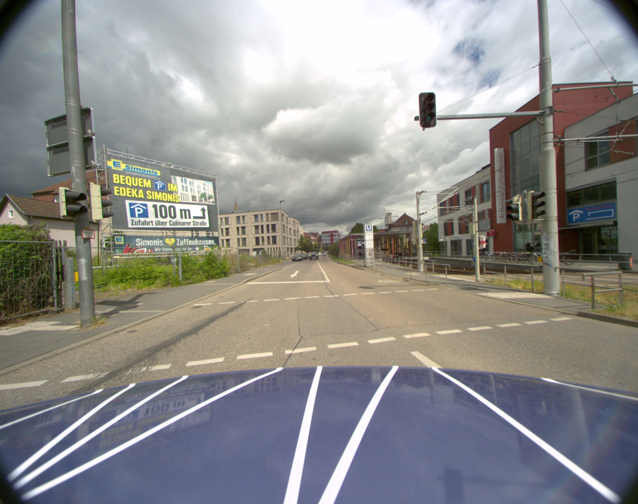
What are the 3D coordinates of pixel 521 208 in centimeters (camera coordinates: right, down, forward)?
(618, -141, 686)

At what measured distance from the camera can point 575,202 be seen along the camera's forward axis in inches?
819

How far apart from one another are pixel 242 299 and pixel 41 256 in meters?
5.34

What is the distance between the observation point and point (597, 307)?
19.9ft

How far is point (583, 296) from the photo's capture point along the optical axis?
670cm

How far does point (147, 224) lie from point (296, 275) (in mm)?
9733

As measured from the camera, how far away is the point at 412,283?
11496 mm

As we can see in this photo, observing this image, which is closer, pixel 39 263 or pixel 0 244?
pixel 0 244

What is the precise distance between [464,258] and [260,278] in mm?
23622

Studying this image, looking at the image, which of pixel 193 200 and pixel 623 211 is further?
pixel 623 211

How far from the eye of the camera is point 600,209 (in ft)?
60.5

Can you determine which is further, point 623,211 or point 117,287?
point 623,211

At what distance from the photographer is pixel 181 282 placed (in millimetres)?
11401

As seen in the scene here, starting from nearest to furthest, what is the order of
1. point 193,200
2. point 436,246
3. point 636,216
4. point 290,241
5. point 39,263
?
point 39,263, point 193,200, point 636,216, point 436,246, point 290,241

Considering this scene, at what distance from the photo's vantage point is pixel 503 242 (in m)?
27.3

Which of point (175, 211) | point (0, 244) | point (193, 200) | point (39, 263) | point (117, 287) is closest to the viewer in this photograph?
point (0, 244)

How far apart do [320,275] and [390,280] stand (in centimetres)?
531

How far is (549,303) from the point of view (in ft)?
22.3

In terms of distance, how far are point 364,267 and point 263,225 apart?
163 feet

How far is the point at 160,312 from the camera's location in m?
6.67

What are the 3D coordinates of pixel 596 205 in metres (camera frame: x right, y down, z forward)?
(23.09, -4.11, 18.71)

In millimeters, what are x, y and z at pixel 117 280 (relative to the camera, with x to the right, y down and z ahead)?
(-9830, 1280, 10882)

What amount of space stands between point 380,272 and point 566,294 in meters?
10.7
